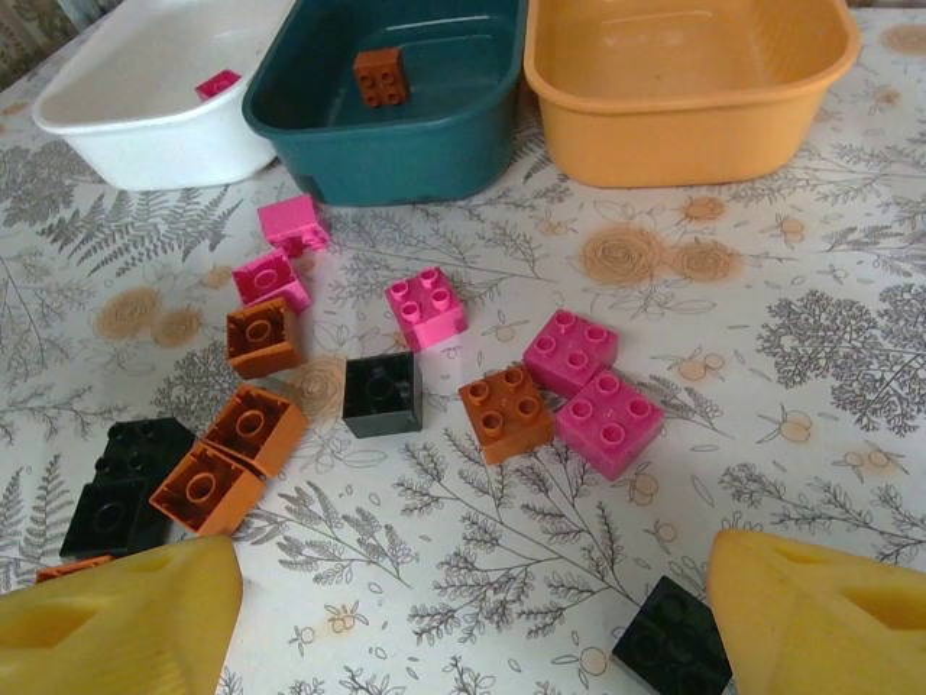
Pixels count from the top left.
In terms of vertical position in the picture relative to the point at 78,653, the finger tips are further up.
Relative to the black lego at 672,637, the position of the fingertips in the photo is higher.
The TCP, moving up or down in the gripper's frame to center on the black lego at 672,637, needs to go 8.9 centimetres down.
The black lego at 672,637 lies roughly 12.3 centimetres from the fingertips.
